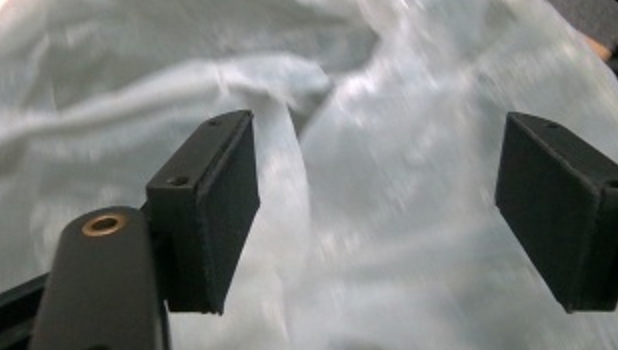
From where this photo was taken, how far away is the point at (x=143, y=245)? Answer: 0.07 meters
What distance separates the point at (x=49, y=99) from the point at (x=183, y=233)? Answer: 0.09 meters
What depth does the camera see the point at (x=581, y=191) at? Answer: 0.07 meters
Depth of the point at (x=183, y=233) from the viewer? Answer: 0.08 meters
